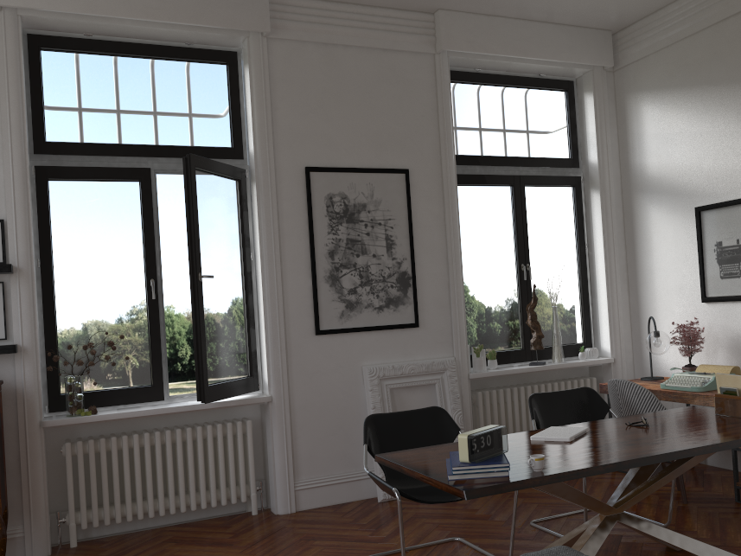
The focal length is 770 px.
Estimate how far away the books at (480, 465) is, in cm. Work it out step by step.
Edge pixels: (449, 461), (508, 461)
Physical size: about 26.7 cm
Size in pixels = 508 - 449 = 59 px
Distance from the camera = focal length * physical size / size in pixels = 770 * 26.7 / 59 = 348.5 cm
